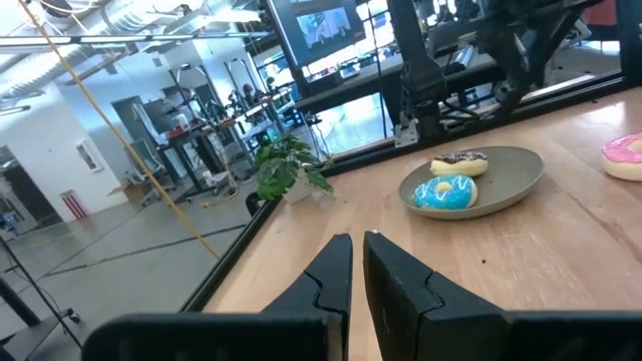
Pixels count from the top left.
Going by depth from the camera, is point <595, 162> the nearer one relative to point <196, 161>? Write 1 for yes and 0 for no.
1
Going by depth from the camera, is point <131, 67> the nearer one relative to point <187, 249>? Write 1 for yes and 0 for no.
0
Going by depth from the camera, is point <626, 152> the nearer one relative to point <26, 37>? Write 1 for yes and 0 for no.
1
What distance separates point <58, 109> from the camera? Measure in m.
4.55
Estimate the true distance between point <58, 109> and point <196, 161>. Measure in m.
2.25
